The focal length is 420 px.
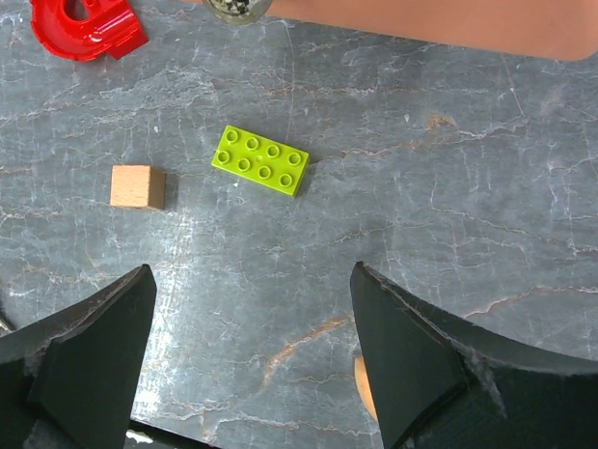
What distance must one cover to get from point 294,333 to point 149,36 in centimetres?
26.2

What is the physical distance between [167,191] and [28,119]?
142mm

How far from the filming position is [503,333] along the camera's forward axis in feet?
0.965

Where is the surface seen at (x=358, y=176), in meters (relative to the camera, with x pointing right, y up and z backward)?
(0.042, 0.035, -0.308)

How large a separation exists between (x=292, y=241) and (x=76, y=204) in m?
0.179

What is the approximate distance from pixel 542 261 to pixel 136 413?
12.26 inches

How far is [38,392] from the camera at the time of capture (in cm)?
6.5

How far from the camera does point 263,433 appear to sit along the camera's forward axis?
0.981ft

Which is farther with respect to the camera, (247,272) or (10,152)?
(10,152)

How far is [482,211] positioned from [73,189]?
311mm

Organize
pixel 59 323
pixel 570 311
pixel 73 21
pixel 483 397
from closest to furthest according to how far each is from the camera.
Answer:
pixel 483 397
pixel 59 323
pixel 570 311
pixel 73 21

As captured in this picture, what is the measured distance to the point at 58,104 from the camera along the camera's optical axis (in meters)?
0.330

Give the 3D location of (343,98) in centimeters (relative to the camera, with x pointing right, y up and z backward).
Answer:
(3.2, 9.3, -31.3)

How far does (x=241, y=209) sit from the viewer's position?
313 mm

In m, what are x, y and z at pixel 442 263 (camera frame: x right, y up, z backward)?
(0.098, -0.027, -0.300)

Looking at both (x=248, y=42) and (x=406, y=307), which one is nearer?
(x=406, y=307)

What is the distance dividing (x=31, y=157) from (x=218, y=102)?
0.167 metres

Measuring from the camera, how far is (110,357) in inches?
3.88

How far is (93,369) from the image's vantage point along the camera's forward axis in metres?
0.088

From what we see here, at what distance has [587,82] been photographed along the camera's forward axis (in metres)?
0.303

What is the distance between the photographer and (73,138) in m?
0.327

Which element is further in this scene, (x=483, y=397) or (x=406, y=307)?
(x=406, y=307)

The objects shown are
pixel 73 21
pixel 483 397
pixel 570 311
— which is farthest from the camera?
pixel 73 21
